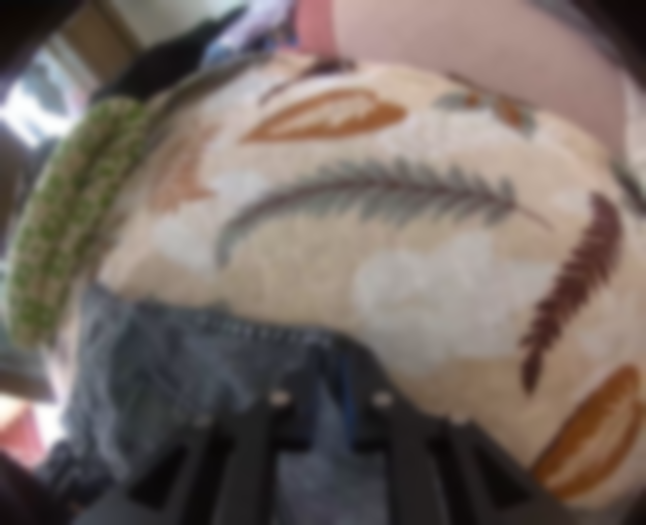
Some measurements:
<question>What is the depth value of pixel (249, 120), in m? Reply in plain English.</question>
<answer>0.247 m from the camera.</answer>
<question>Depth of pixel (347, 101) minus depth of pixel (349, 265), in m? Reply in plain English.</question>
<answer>Approximately 0.064 m.</answer>
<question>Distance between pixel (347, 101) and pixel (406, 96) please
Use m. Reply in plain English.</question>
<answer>Straight line: 0.066 m.</answer>
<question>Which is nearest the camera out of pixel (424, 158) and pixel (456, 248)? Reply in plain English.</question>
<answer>The nearer one is pixel (456, 248).</answer>
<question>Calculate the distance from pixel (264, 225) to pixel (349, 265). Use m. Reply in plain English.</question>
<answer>0.074 m</answer>
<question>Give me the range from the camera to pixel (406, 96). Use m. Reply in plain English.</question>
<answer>About 0.202 m from the camera.</answer>
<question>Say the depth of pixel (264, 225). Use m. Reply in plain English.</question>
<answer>0.179 m, roughly.</answer>
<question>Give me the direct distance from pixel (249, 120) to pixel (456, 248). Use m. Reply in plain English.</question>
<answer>Roughly 0.274 m.</answer>
